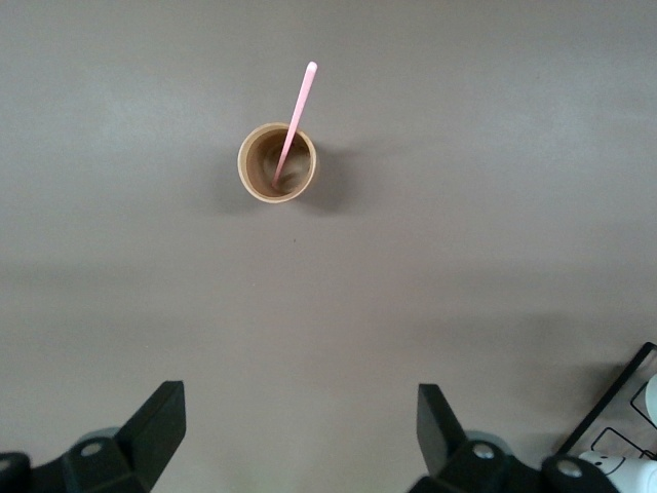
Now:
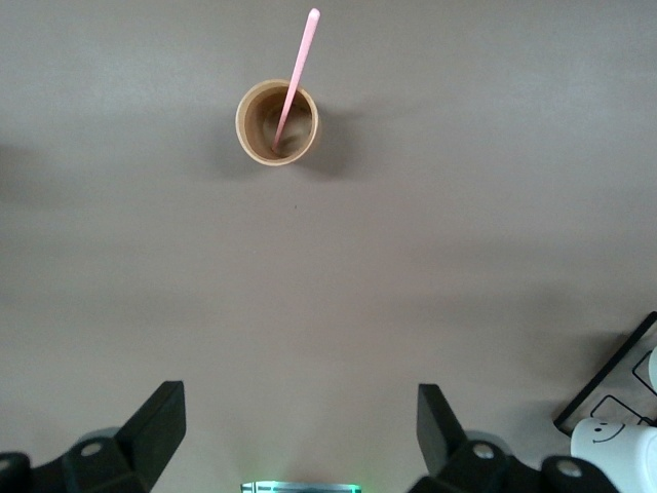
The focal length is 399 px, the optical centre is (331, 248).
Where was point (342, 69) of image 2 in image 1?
[339, 111]
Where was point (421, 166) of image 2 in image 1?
[415, 202]
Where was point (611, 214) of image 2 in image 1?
[600, 246]
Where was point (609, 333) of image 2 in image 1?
[605, 364]
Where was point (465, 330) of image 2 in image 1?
[462, 361]
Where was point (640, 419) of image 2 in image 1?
[641, 453]
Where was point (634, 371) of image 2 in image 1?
[632, 402]
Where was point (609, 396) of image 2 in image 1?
[608, 429]
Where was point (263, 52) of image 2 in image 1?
[264, 96]
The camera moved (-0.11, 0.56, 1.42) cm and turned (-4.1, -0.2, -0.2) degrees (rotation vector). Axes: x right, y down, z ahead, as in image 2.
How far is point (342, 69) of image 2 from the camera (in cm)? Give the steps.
In image 1: (339, 111)
Lens distortion: small
Without the rotation = (339, 111) rotated by (4.1, 0.2, 0.2) degrees = (341, 78)
Parallax in y = 78 - 69 = 9 px, too small to triangulate
Estimated depth ~ 49.0 cm
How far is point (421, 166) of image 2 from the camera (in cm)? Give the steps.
In image 1: (415, 202)
Lens distortion: small
Without the rotation = (415, 202) rotated by (4.1, 0.2, 0.2) degrees = (418, 173)
Parallax in y = 173 - 166 = 7 px, too small to triangulate
Estimated depth ~ 51.8 cm
